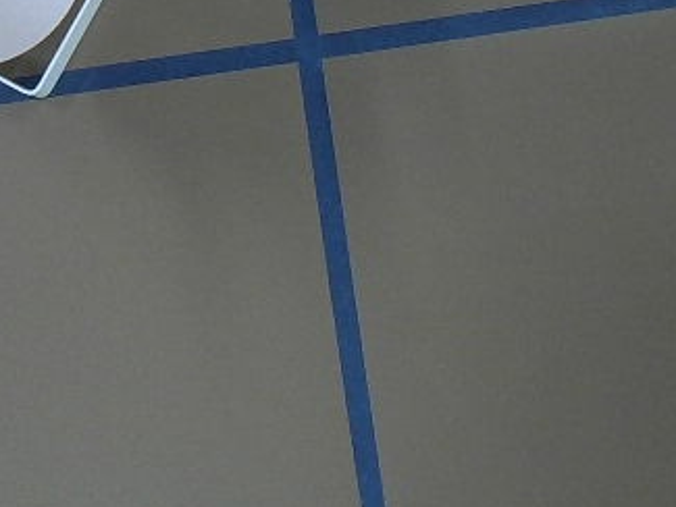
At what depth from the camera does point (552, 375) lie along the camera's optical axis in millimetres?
405

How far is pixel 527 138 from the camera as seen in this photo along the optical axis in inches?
15.71

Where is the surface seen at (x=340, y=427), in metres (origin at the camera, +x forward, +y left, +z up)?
(0.409, -0.001, -0.072)

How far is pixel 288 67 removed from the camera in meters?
0.400

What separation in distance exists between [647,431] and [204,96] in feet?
0.757

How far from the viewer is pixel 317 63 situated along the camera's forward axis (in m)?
0.399

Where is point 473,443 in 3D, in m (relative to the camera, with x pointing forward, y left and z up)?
(0.408, -0.056, -0.079)

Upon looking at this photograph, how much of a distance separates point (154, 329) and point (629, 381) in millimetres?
198

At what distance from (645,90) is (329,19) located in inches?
5.30

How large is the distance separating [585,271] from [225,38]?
0.178 m

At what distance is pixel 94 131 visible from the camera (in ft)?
1.323

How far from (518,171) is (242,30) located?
0.425 feet

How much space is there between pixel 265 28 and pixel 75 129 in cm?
9.0

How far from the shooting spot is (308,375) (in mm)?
408

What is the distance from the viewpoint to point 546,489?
0.408 metres

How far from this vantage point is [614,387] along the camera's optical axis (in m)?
0.405

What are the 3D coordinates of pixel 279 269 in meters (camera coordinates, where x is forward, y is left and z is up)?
(0.405, 0.024, -0.006)

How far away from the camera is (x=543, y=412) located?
406 mm
